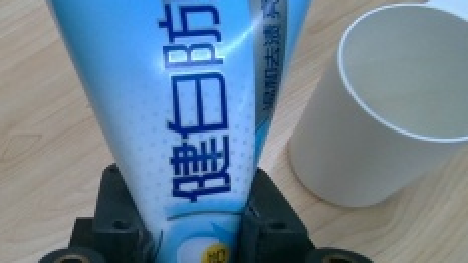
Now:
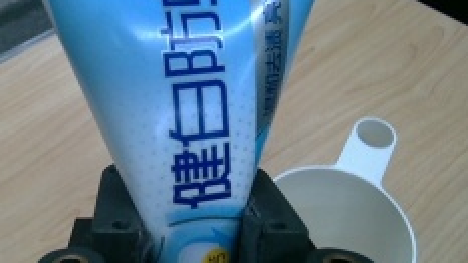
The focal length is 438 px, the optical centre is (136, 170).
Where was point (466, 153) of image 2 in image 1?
out of view
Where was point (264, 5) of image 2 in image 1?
moved
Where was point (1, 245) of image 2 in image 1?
[45, 112]
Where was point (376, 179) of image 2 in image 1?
out of view
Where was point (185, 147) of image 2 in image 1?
moved
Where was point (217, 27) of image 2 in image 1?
moved
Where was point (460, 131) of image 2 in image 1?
out of view
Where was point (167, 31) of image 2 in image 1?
moved
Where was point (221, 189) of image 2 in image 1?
moved
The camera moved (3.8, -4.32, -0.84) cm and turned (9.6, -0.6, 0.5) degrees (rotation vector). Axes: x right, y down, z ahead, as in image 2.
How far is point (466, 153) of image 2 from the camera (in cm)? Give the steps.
In image 1: out of view, so can't triangulate
Estimated depth ~ 34.0 cm
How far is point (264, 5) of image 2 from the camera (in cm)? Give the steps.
In image 1: it moved, so can't triangulate
Estimated depth ~ 7.5 cm
